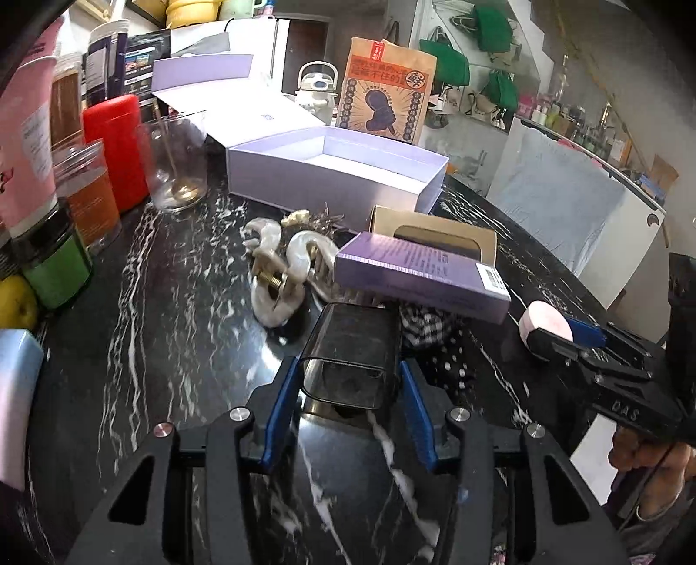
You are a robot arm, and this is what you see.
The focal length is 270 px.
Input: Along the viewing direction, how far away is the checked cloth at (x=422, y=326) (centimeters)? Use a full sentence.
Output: Along the camera's viewing axis, the checked cloth at (x=422, y=326) is 12.5 cm out.
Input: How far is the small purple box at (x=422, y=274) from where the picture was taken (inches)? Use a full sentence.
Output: The estimated depth of the small purple box at (x=422, y=274) from the camera is 4.7 in.
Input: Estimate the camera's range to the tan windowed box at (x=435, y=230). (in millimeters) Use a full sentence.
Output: The tan windowed box at (x=435, y=230) sits 177 mm from the camera.
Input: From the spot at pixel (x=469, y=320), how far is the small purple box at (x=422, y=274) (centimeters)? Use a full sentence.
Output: The distance of the spot at pixel (x=469, y=320) from the small purple box at (x=422, y=274) is about 9.4 cm.
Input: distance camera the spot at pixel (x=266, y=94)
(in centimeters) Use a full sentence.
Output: The spot at pixel (x=266, y=94) lies at roughly 36.3 cm from the camera.
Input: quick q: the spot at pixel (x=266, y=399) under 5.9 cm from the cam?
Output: No
